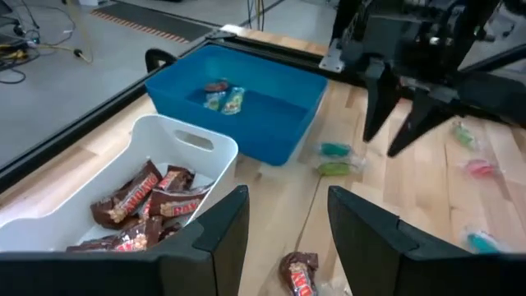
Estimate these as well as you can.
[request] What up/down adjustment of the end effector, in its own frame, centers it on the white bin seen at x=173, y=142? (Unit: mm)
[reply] 54 mm down
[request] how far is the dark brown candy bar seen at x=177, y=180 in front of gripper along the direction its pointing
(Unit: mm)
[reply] 198 mm
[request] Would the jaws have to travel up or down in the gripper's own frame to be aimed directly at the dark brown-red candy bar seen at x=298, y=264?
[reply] Down
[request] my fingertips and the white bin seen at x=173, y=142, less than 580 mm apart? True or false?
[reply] True
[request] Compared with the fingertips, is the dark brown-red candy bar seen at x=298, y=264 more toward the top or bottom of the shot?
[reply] Bottom
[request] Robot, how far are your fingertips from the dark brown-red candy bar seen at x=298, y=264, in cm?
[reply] 19.3 cm
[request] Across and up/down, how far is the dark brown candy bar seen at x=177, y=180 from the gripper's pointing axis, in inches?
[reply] 4.7 in to the left / 3.6 in down
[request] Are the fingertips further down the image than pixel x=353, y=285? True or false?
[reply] False
